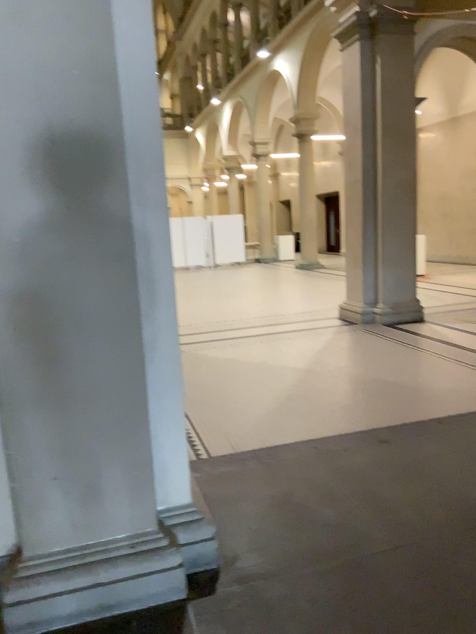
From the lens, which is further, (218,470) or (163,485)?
(218,470)

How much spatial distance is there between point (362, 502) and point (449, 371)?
2.50m

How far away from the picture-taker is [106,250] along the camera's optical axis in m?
2.05

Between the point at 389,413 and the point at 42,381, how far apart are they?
2894 millimetres

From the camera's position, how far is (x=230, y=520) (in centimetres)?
278

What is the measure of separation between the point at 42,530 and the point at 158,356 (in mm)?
835

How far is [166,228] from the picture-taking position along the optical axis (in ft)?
7.40

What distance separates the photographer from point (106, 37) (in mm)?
1953

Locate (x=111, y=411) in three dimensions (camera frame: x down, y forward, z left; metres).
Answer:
(0.41, 2.14, 0.51)

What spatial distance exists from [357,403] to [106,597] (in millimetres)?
2730

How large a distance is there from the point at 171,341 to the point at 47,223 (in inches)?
29.6

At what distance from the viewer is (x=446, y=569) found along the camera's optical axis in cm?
231

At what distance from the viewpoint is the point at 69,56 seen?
191 cm

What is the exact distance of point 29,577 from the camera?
2.09 metres

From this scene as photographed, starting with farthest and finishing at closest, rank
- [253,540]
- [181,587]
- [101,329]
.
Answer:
1. [253,540]
2. [181,587]
3. [101,329]

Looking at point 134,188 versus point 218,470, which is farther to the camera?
point 218,470

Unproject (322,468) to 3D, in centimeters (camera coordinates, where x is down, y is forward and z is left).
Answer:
(99, 331, -53)

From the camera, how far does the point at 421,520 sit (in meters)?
2.68

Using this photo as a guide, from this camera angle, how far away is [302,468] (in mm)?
3318

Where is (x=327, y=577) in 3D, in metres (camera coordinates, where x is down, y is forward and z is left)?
(1.17, 2.30, -0.39)

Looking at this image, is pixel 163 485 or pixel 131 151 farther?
pixel 163 485

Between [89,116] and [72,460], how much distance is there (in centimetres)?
134

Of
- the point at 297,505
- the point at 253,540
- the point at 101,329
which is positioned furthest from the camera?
the point at 297,505
